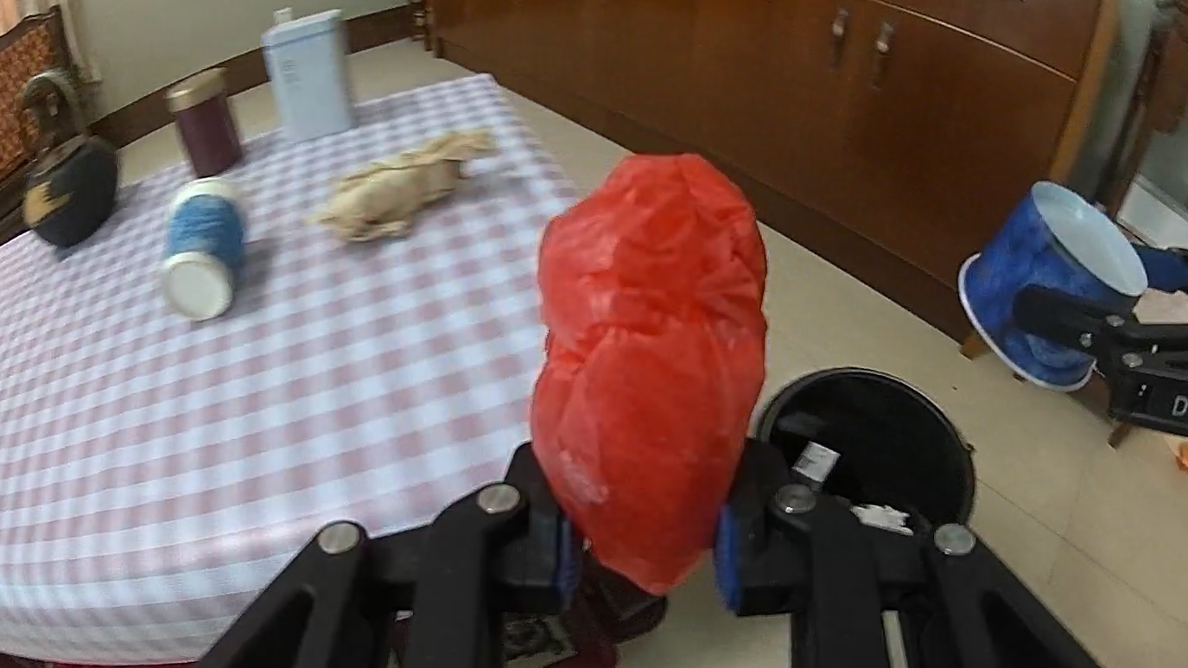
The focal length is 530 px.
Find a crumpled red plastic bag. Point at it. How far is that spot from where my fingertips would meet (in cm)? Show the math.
Where the fingertips would meet: at (643, 402), depth ≈ 13.1 cm
Crumpled red plastic bag: at (650, 357), depth ≈ 7.6 cm
Ahead = object depth - fingertip depth = 7.6 - 13.1 = -5.5 cm
Right of the fingertips ≈ 0.1 cm
Down from the fingertips ≈ -2.1 cm
Distance = sqrt(ahead^2 + right^2 + down^2) = sqrt((-5.5)^2 + 0.1^2 + (-2.1)^2) = 5.9 cm
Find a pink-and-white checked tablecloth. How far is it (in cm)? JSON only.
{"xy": [226, 366], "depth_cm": 23.9}
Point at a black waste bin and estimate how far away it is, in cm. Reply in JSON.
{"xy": [867, 453], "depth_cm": 58.9}
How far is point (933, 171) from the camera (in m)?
0.823
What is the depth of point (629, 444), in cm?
7.5
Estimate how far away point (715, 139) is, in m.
1.187
